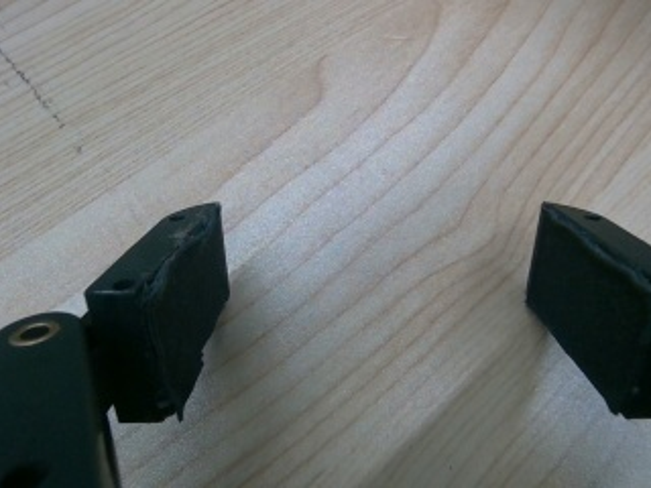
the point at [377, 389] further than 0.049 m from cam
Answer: yes
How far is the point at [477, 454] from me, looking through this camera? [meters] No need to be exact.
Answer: 0.09
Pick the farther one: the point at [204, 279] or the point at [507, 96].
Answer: point at [507, 96]
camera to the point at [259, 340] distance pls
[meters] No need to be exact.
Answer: 0.10
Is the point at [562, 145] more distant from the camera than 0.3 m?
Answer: no
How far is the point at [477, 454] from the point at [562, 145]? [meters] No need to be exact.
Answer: 0.08
